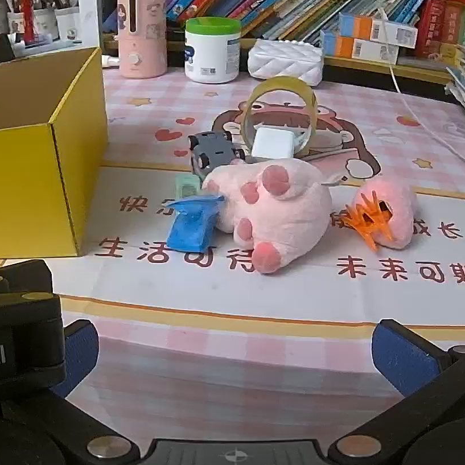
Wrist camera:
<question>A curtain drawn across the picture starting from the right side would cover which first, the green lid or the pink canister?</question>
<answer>the green lid</answer>
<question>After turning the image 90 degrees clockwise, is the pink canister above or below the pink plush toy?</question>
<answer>above</answer>
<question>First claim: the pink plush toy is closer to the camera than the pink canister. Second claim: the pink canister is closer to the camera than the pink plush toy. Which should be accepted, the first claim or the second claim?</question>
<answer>the first claim</answer>
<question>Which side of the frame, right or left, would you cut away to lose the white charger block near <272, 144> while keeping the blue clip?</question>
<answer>right</answer>
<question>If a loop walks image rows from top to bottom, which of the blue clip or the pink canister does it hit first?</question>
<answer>the pink canister</answer>
